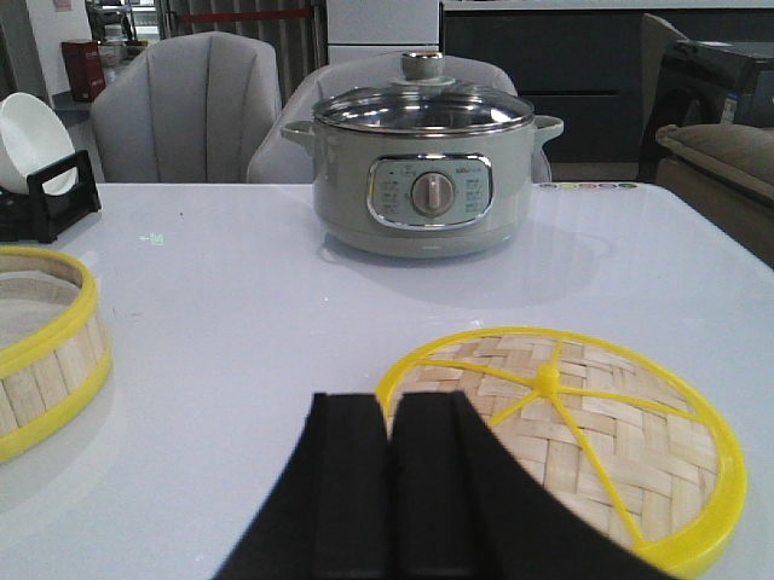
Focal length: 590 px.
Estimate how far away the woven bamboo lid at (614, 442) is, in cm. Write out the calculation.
Real size ≈ 21.1 cm
Endpoints: (427, 345), (740, 508)
Size in pixels = √((740 − 427)² + (508 − 345)²) = 353 px
Distance = focal length × real size ÷ size in pixels = 590 × 21.1 ÷ 353 = 35.3 cm
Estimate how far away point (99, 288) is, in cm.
57.8
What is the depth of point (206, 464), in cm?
36.1
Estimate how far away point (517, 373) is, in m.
0.38
